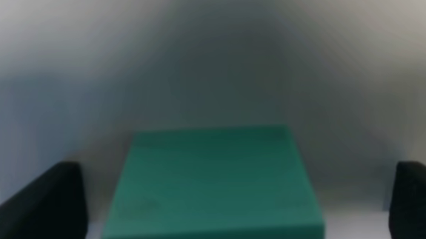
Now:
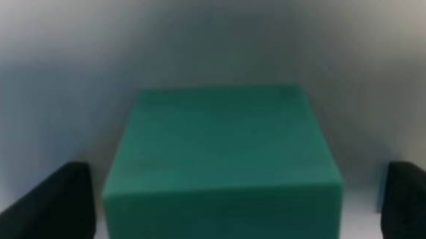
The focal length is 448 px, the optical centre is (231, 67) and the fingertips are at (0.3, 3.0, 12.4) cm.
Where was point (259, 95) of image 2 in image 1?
[250, 133]
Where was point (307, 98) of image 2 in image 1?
[295, 137]
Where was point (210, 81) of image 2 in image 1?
[203, 120]
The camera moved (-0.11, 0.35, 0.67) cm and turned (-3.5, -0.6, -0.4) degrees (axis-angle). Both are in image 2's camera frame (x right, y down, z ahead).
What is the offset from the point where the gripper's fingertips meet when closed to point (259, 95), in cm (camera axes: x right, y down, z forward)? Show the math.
Match in image 1: (250, 133)
Lens distortion: small, but there's too little parallax to triangulate reliably
Depth ≈ 10.9 cm
Right of the camera = (x − centre x) × depth ÷ focal length = (259 − 231) × 10.9 ÷ 448 = 0.7 cm
Down from the camera = (y − centre y) × depth ÷ focal length = (95 − 67) × 10.9 ÷ 448 = 0.7 cm
Offset = (right, down, depth) − fingertips = (0.7, 0.7, 10.9) − (0.3, 3.0, 12.4) = (0.4, -2.3, -1.5) cm
If I closed now, would that point be between the fingertips? no
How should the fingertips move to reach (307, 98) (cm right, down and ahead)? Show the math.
Match in image 1: (295, 137)
Lens distortion: small
With the camera's turn undone = (295, 137) rotated by (3.5, 0.6, 0.4) degrees = (299, 110)
Shift in y = 110 − 98 = 12 px
Pixels from centre = 110 − 67 = 43 px
Depth = (focal length × move down − pixels from centre × move ahead) ÷ shift = (448 × 0.35 − 43 × 0.67) ÷ 12 = (156.8 − 28.81) ÷ 12 = 127.99 ÷ 12 = 10.7 cm
Right of the camera = (x − centre x) × depth ÷ focal length = (307 − 231) × 10.7 ÷ 448 = 1.8 cm
Down from the camera = (y − centre y) × depth ÷ focal length = (98 − 67) × 10.7 ÷ 448 = 0.7 cm
Offset = (right, down, depth) − fingertips = (1.8, 0.7, 10.7) − (0.3, 3.0, 12.4) = (1.5, -2.3, -1.7) cm
If I closed now, would that point be between the fingertips? no
